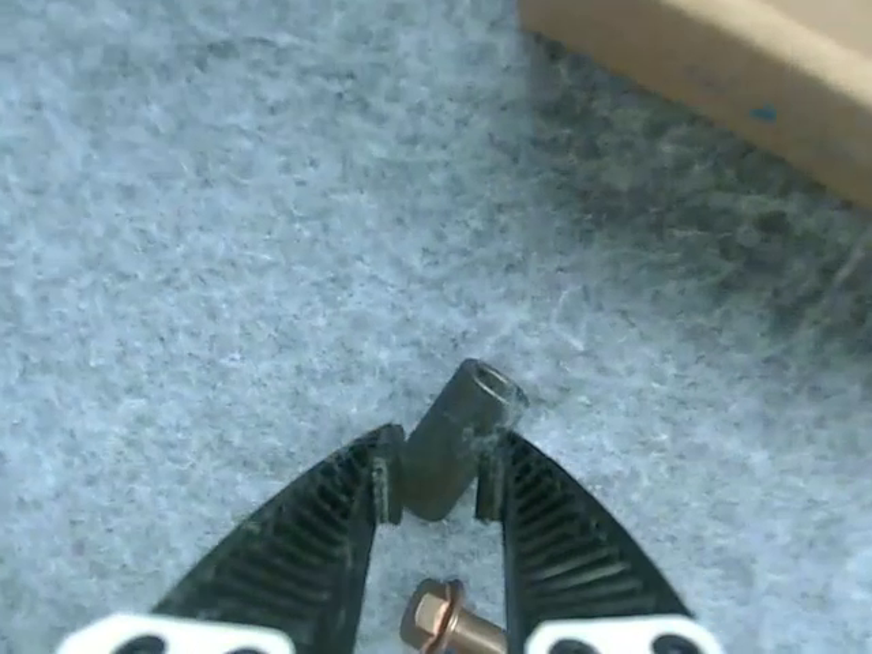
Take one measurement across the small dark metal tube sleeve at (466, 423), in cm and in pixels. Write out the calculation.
Physical size: about 3.5 cm
Edges: (407, 507), (502, 374)
Size in pixels = sqrt((502 - 407)^2 + (507 - 374)^2) = 163 px
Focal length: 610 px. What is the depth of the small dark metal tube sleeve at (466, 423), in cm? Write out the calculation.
Distance = focal length * physical size / size in pixels = 610 * 3.5 / 163 = 13.1 cm
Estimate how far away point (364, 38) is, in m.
0.132
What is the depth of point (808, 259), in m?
0.127
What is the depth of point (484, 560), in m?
0.152
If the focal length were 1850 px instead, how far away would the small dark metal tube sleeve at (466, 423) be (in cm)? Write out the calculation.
Distance = focal length * physical size / size in pixels = 1850 * 3.5 / 163 = 39.7 cm
